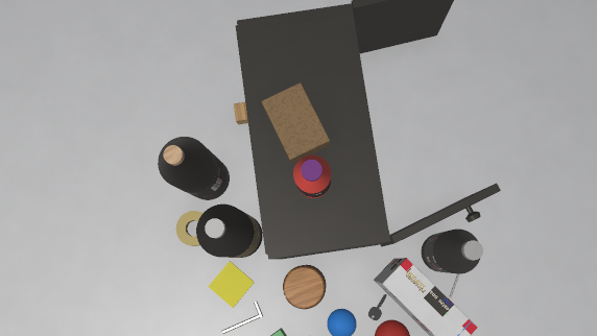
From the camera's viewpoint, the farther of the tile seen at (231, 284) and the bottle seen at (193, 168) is the tile.
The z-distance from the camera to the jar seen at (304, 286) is 46.3in.
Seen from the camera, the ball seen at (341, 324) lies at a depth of 48.7in.
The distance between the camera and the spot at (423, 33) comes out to 52.3in.
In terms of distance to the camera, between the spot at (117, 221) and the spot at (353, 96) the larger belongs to the spot at (117, 221).
